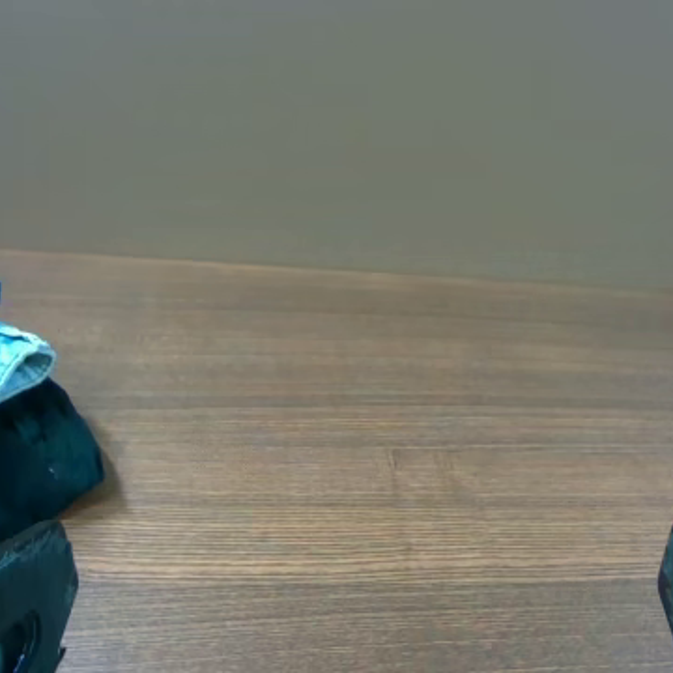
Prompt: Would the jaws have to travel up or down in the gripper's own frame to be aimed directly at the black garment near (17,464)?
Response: Down

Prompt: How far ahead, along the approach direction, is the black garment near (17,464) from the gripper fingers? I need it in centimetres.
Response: ~16.3 cm

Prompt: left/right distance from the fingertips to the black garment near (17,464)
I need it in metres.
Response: Left 0.171 m

